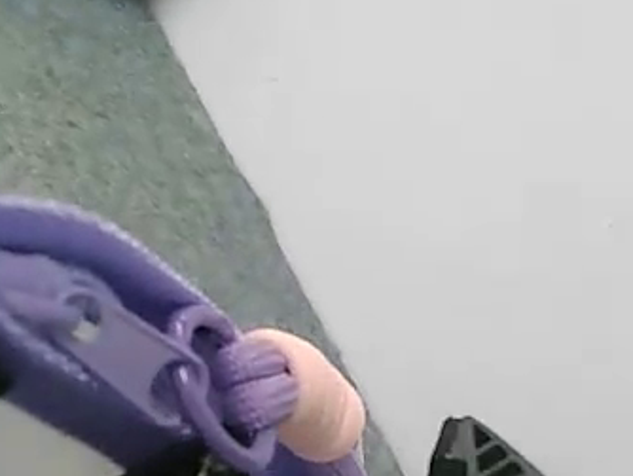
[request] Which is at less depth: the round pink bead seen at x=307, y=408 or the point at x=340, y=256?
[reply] The round pink bead seen at x=307, y=408 sits closer.
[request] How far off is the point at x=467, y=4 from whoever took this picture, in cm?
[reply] Close to 48.0cm.
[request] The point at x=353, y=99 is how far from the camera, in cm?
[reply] The point at x=353, y=99 sits about 52.4cm away.
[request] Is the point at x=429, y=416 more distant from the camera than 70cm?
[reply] no
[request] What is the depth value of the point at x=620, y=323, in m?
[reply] Close to 0.437m.
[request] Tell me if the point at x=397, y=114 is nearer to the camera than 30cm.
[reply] no
